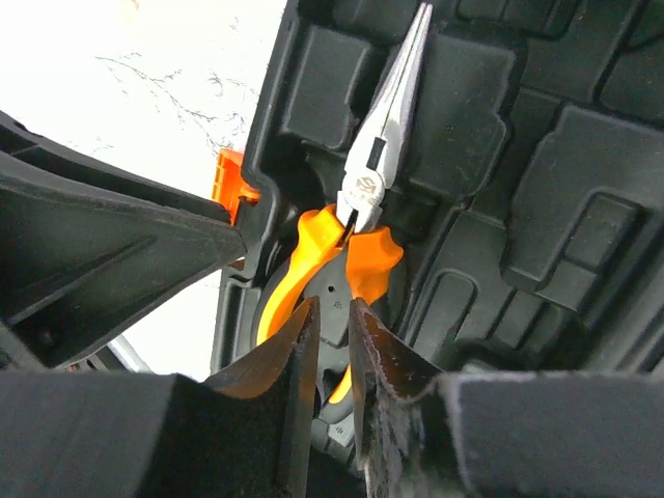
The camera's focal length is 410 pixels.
Turning the picture 90 degrees clockwise into portrait, which half would hold the black case @ <524, 204>, the top or bottom?
=> bottom
Suppose this photo were printed on window glass so it reads correctly from indoors. Seen from outdoors, is the orange latch @ <229, 189> to the right or left of the pliers @ <347, 222>?
=> right
